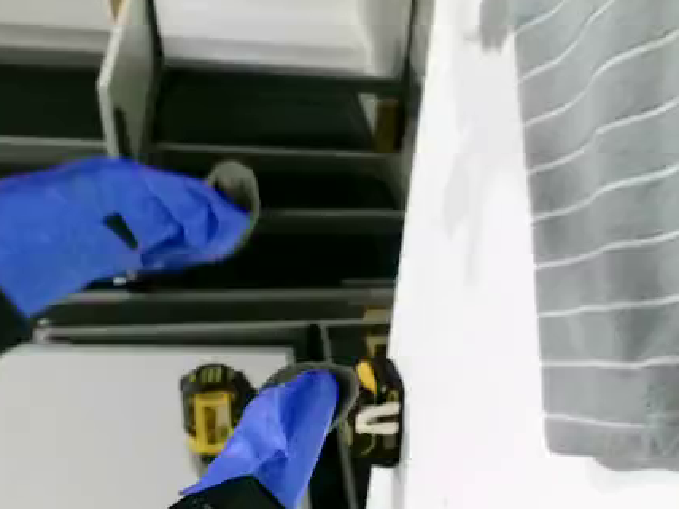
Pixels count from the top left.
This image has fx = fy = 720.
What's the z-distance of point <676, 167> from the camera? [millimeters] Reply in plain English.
The range from the camera to point <676, 167> is 302mm.
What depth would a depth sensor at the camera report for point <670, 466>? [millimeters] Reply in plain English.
The camera is separated from point <670, 466> by 305mm.
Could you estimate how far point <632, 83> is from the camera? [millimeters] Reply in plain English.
The camera is separated from point <632, 83> by 327mm.
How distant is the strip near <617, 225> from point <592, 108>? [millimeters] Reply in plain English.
From point <592, 108> to the strip near <617, 225> it is 63mm.
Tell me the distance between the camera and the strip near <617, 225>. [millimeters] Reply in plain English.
From the viewpoint of this photo, the strip near <617, 225> is 324mm away.
